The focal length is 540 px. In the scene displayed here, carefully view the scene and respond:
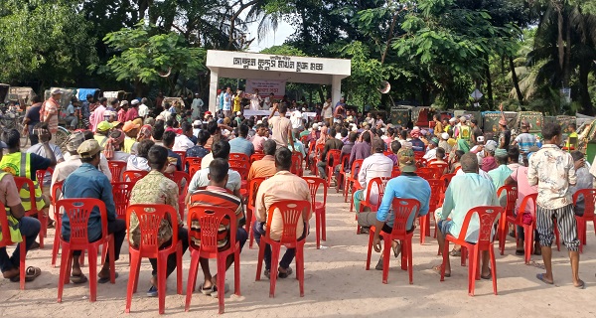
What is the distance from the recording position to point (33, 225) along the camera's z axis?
4.65 meters

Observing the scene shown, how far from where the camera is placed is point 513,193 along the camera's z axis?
6.14 meters

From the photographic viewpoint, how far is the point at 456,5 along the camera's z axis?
84.1ft

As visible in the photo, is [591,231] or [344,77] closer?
[591,231]

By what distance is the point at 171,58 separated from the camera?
21.2 metres

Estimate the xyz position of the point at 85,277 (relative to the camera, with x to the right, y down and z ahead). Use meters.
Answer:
(-1.90, 1.06, 4.82)

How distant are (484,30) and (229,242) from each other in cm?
2329

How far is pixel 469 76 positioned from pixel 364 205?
2052 centimetres

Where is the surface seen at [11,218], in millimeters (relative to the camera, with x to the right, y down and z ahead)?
(-2371, 489, 4445)

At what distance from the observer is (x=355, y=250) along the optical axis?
617 cm

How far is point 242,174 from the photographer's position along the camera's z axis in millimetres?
7223

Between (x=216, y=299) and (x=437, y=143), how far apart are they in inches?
314

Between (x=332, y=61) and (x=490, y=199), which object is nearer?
(x=490, y=199)

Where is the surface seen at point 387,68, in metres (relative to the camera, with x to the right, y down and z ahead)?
(4.00, -4.05, 23.94)

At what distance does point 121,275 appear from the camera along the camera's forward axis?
197 inches

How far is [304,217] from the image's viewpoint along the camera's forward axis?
4.70m

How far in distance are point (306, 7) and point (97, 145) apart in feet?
81.2

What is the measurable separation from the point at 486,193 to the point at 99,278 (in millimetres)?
3603

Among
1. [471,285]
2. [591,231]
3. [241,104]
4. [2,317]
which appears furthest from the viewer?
[241,104]

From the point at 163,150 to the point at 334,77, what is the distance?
15976 mm

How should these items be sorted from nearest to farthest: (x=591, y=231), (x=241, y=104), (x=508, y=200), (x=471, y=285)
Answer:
1. (x=471, y=285)
2. (x=508, y=200)
3. (x=591, y=231)
4. (x=241, y=104)

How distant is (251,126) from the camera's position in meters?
12.6

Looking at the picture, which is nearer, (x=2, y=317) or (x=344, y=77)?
(x=2, y=317)
